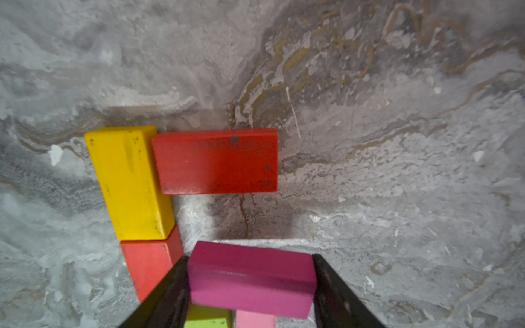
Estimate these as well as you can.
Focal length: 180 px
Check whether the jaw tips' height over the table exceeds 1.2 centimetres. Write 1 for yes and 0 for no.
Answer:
1.
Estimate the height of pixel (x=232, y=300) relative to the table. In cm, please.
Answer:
About 3.7 centimetres.
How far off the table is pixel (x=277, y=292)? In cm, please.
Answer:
About 3.9 centimetres.
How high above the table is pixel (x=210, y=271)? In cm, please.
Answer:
About 3.7 centimetres.
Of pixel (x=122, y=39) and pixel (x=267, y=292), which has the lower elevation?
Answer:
Pixel (x=122, y=39).
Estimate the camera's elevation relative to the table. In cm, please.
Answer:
About 10.1 centimetres.
